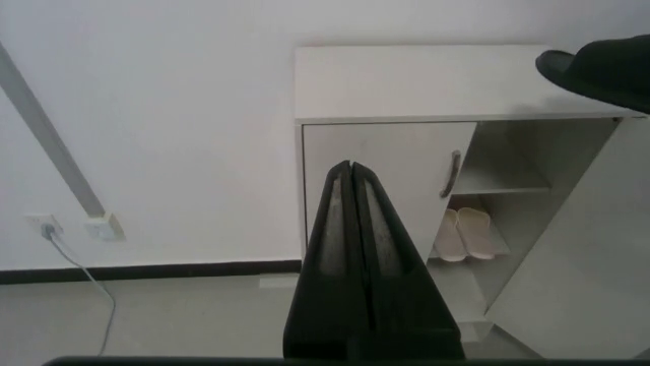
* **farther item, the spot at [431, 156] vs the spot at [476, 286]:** the spot at [476, 286]
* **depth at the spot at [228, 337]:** 948 mm
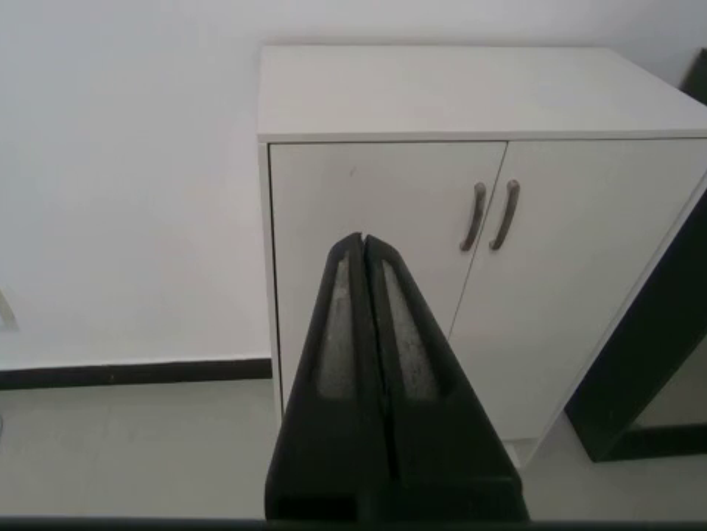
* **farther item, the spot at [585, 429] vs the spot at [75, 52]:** the spot at [585, 429]
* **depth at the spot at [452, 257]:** 568 mm
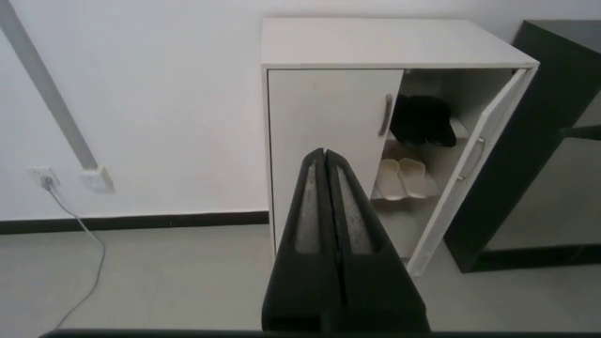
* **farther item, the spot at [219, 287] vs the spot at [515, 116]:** the spot at [219, 287]
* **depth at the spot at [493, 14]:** 735 mm
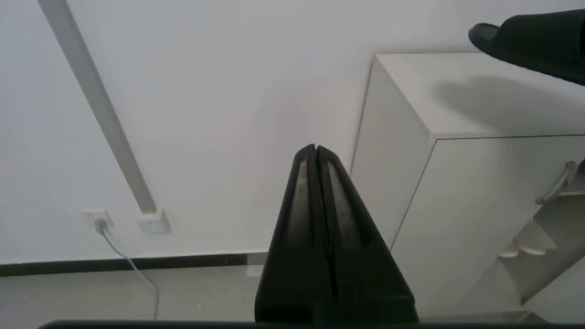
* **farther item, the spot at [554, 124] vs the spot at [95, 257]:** the spot at [95, 257]
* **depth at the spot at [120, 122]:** 633 mm
